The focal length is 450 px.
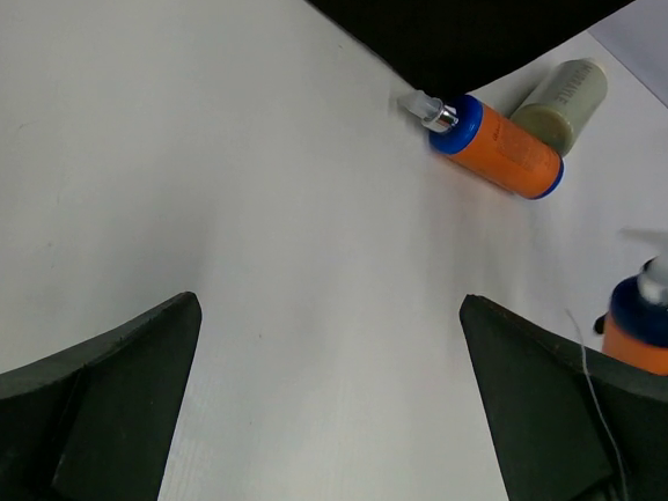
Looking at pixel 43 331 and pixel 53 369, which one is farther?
pixel 43 331

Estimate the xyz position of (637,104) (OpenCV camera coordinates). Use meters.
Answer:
(0.479, -0.230, 0.698)

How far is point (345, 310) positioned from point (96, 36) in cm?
24.3

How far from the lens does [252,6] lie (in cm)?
33.9

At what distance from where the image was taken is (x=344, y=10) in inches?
14.49

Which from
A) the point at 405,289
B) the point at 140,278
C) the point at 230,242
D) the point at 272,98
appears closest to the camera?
the point at 140,278

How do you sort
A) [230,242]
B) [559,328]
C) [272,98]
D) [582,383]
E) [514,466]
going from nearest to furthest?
[582,383]
[514,466]
[230,242]
[272,98]
[559,328]

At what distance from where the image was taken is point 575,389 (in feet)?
0.27

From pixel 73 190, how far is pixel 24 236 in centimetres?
3.5

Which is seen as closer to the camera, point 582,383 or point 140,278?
point 582,383

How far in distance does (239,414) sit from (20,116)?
0.21 meters

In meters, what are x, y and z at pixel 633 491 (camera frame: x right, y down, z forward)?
(0.046, 0.037, 0.067)

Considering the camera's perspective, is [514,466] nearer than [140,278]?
Yes

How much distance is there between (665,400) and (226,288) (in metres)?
0.26

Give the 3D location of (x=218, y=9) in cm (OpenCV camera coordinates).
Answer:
(-8.3, -17.3, 32.3)

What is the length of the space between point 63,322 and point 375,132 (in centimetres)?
27.0

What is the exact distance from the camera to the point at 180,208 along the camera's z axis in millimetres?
285

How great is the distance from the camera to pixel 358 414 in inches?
13.03

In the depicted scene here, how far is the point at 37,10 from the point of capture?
26.0cm

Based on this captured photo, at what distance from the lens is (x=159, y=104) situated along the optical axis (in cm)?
28.9

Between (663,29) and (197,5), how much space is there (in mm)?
700

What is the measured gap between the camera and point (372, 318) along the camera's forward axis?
0.35m

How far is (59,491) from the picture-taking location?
7.5 cm
